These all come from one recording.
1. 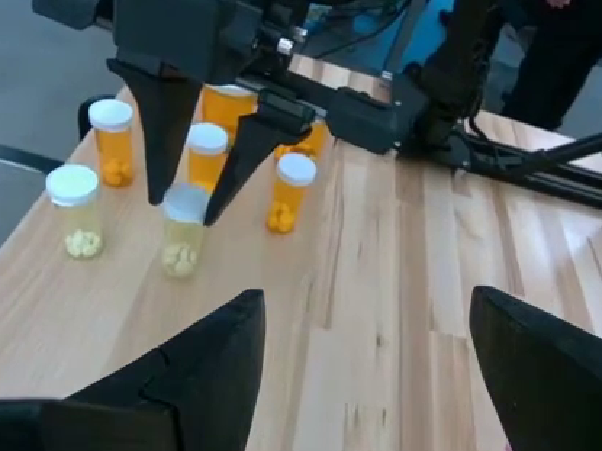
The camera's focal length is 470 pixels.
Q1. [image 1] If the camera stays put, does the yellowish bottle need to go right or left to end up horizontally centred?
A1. Right

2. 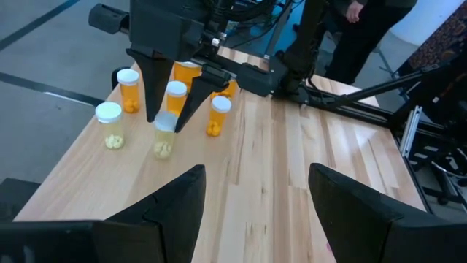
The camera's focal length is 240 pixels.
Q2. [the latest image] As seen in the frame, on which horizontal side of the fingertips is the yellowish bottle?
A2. Left

